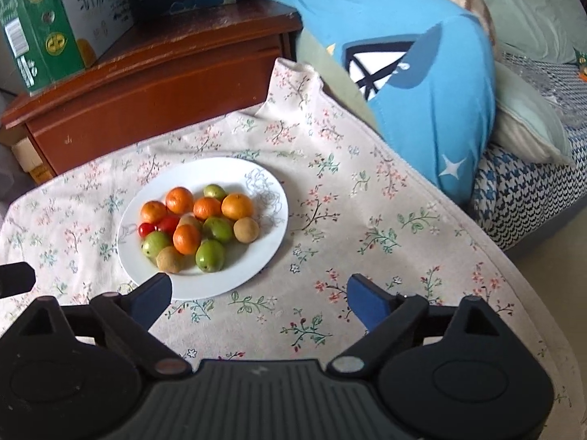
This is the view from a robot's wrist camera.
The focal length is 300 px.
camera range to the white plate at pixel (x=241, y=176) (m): 0.38
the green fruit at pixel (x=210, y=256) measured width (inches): 1
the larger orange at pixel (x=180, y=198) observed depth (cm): 35
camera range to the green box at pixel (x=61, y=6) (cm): 27
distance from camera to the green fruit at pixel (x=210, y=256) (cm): 29
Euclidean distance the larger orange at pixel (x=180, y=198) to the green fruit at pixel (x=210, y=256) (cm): 9
